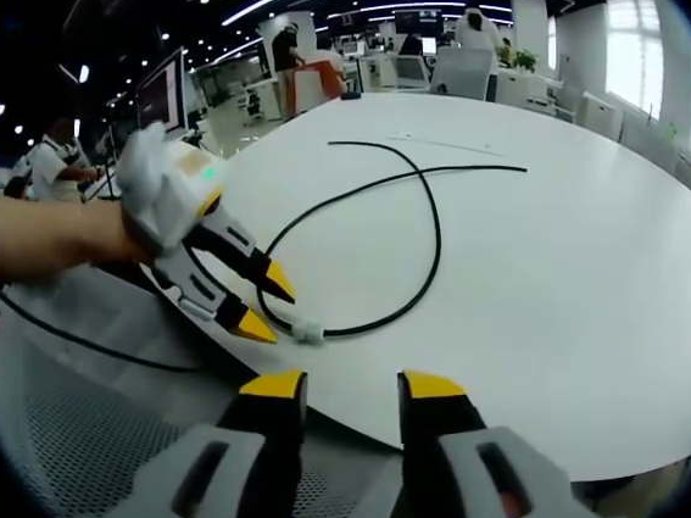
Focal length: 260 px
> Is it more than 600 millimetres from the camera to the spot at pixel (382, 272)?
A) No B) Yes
A
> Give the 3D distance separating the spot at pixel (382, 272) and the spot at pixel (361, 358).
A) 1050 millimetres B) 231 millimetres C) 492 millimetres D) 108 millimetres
D
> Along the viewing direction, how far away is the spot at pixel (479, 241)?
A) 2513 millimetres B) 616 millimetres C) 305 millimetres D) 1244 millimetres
C
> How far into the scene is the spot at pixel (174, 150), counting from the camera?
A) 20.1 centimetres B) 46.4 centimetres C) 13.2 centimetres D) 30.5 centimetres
C
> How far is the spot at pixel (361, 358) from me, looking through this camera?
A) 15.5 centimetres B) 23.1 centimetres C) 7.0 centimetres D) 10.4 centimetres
B
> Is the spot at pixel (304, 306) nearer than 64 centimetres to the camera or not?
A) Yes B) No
A
